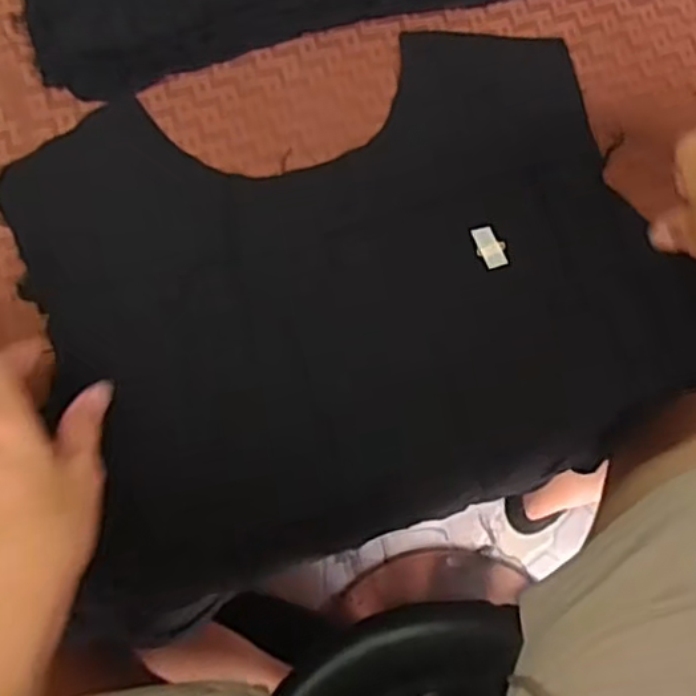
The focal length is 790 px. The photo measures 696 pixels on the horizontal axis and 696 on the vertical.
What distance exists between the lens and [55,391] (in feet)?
1.60

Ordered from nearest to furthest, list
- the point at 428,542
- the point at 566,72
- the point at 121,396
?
the point at 121,396, the point at 566,72, the point at 428,542

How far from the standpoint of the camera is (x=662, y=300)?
0.47 m

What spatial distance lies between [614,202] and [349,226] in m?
0.17

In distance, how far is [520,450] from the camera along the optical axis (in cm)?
51.7

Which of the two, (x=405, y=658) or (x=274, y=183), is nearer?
(x=274, y=183)

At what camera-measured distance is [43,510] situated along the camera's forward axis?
0.39 meters

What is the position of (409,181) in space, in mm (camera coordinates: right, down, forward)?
(41, -111, 508)

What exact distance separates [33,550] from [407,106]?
0.34 metres

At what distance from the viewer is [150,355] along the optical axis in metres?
0.48

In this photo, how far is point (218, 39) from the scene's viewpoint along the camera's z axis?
20.91 inches

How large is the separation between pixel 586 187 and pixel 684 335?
112 millimetres

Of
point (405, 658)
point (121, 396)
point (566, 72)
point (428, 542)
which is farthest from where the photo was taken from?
point (428, 542)

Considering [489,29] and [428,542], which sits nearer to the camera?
[489,29]

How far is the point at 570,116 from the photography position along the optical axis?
1.676 ft

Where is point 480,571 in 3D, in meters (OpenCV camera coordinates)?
(0.175, 0.282, 1.063)

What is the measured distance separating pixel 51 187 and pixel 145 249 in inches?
3.13

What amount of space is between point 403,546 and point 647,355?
0.67 m

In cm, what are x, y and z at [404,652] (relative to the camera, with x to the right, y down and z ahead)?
(4.3, 21.1, 59.8)

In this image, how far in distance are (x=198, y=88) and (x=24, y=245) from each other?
5.96 inches

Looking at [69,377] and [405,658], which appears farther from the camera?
[405,658]

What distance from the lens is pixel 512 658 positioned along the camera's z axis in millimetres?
586

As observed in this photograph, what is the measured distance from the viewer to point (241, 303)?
0.49 metres
